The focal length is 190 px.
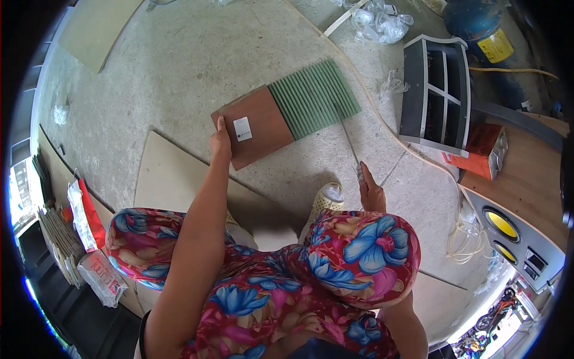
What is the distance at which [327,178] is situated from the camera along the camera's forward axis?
54.1 cm

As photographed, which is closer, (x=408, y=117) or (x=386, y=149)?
(x=408, y=117)

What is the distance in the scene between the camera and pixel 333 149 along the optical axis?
0.52 meters

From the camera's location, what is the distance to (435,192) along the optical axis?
0.56m

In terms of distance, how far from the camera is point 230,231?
1.617ft

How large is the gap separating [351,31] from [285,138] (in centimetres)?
40.4

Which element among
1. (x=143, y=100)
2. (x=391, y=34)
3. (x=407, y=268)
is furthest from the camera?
(x=143, y=100)

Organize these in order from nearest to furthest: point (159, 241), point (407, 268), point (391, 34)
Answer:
point (407, 268), point (159, 241), point (391, 34)

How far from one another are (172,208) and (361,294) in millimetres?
611

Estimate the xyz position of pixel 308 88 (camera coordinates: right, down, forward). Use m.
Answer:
(0.041, -0.248, 0.455)

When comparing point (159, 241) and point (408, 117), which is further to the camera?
point (408, 117)

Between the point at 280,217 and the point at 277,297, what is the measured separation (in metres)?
0.39

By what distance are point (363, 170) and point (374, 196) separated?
0.07 m

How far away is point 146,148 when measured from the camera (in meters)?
0.47

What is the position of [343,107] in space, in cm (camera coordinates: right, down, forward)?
(13.7, -19.8, 46.2)

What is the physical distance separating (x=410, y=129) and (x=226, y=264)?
0.57 metres

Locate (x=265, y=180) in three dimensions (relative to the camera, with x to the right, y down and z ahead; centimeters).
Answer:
(-8.0, -0.1, 53.8)

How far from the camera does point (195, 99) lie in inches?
17.81

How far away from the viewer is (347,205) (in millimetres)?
563

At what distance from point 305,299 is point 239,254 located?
0.23m

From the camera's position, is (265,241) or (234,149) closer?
(234,149)

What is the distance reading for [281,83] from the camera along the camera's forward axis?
0.45 meters

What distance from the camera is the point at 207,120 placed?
47.9 centimetres
